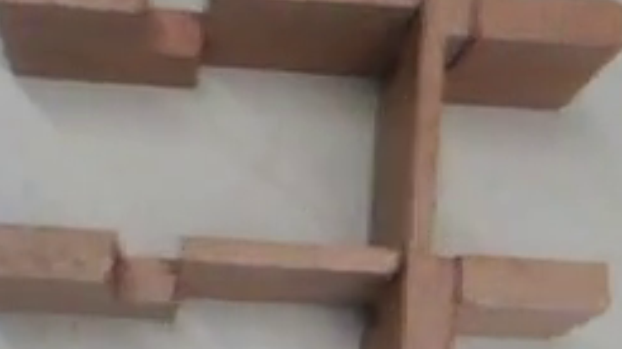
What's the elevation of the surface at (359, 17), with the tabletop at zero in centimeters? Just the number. 2.0
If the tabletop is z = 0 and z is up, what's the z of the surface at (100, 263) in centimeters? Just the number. 2.7
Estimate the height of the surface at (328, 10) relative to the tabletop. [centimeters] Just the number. 2.1
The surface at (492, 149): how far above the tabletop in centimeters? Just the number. 0.0
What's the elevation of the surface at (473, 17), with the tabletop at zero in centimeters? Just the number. 2.4
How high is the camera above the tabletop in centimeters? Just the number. 16.0
